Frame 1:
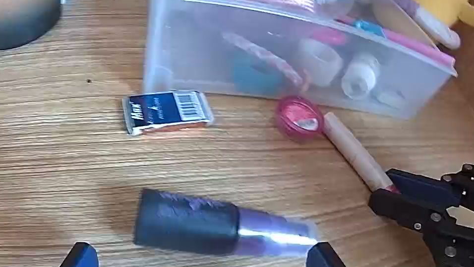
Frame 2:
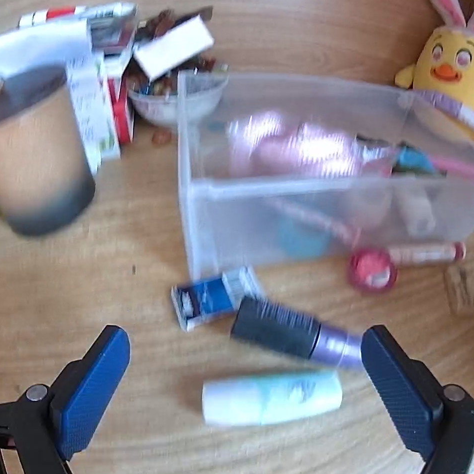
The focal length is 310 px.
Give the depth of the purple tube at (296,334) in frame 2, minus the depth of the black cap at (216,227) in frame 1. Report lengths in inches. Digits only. 0.9
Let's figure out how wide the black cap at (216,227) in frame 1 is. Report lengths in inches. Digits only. 0.9
